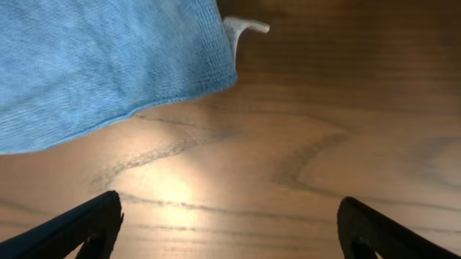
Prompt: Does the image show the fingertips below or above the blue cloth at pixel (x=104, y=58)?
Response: below

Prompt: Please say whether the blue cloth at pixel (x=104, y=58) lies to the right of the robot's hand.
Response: no

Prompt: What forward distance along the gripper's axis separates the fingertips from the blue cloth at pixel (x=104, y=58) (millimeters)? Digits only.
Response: 86

